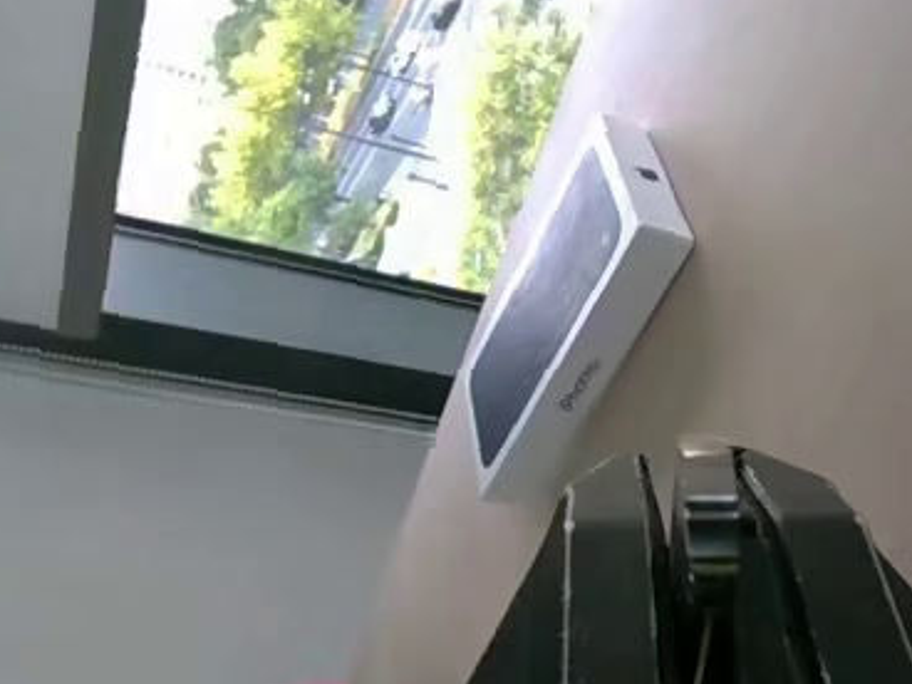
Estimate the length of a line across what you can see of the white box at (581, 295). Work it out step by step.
Physical span ~ 18.2 cm
Edges: (481, 485), (656, 157)
Apparent span = sqrt((656 - 481)**2 + (485 - 157)**2) = 372 px
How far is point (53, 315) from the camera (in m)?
0.802
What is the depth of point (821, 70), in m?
0.336
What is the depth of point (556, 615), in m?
0.071
